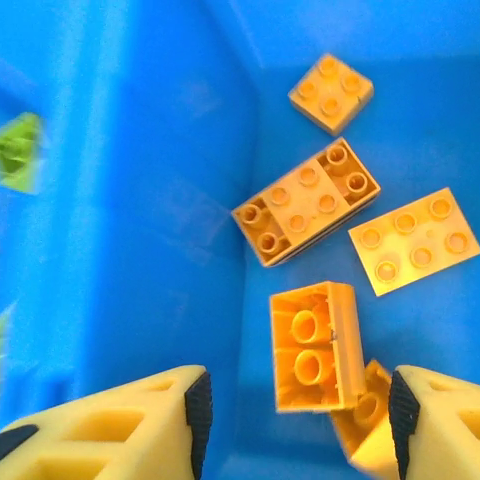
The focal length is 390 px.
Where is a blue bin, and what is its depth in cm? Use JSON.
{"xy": [129, 270], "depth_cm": 11.0}
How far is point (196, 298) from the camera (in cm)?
15.0
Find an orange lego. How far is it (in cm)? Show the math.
Location: (420, 239)
Edge pixels: (363, 263), (465, 219)
Apparent span = √((465 - 363)² + (263 - 219)²) = 111 px
Real span ≈ 4.7 cm
Depth = focal length · real span / apparent span = 390 · 4.7 / 111 = 16.5 cm
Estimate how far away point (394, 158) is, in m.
0.20
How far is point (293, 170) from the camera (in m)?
0.19
